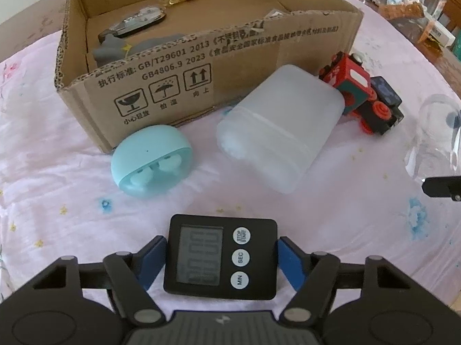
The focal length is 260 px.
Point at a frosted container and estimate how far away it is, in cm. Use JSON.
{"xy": [280, 129], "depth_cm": 15.0}
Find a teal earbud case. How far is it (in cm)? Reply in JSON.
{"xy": [152, 160], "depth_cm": 15.9}
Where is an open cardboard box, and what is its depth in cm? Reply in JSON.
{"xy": [225, 64], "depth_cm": 16.2}
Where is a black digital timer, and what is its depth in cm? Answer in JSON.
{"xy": [220, 259], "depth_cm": 14.3}
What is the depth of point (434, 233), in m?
0.160
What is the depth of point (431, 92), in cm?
23.4
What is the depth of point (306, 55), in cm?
18.4
